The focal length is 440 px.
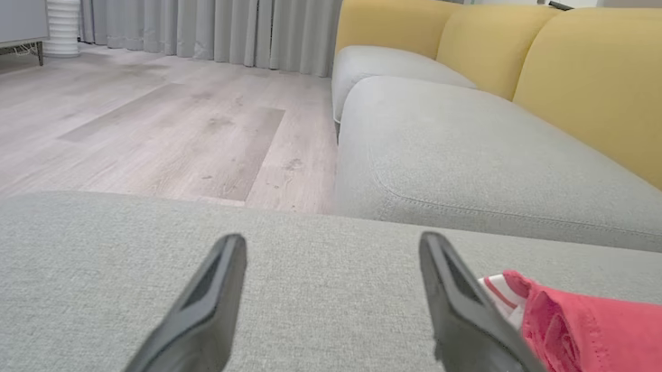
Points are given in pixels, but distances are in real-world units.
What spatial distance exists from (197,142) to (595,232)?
1.414m

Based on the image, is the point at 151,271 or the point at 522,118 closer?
the point at 151,271

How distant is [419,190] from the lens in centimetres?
62.2

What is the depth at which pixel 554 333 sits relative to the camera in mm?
224

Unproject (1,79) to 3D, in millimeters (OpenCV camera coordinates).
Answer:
(-1620, -528, 2147)

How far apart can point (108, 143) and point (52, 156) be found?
0.208 metres

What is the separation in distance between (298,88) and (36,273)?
2802 millimetres

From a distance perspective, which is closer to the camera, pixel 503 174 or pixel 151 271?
pixel 151 271

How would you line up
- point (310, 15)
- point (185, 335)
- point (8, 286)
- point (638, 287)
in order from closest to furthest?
point (185, 335) → point (8, 286) → point (638, 287) → point (310, 15)

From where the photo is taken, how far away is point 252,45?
3.555m

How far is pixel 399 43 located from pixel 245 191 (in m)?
1.782

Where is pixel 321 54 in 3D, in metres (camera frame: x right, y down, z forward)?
(-0.074, -1.046, 3.579)

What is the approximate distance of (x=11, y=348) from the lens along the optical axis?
0.729ft

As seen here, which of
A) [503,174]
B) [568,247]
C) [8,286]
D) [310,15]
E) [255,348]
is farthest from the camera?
[310,15]

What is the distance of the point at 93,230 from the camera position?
1.143ft

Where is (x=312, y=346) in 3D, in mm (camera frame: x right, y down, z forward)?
(-10, 91, 245)

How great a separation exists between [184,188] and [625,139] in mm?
1142

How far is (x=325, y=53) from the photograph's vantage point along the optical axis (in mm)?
3577

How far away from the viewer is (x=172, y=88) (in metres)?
2.478

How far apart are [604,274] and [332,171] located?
1269mm

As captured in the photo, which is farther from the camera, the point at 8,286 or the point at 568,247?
the point at 568,247

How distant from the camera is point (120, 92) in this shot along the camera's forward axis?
2.236 metres

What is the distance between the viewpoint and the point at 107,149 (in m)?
1.507
